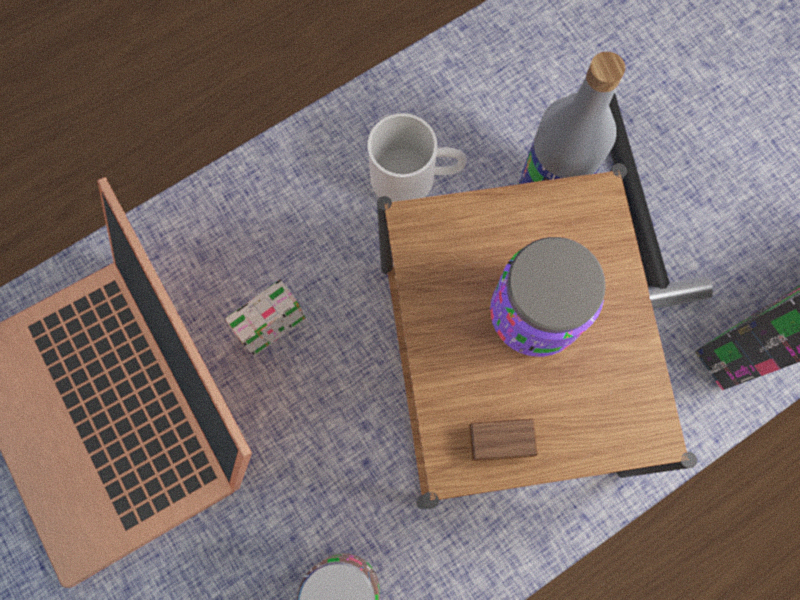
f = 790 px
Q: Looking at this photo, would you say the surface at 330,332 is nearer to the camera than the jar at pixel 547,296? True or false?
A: false
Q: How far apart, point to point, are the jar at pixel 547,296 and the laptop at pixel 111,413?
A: approximately 52.9 centimetres
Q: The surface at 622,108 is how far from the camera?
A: approximately 100.0 centimetres
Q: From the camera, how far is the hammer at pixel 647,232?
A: approximately 93.0 centimetres
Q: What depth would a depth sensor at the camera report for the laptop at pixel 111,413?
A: approximately 88.5 centimetres
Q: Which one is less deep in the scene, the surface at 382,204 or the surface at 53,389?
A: the surface at 382,204
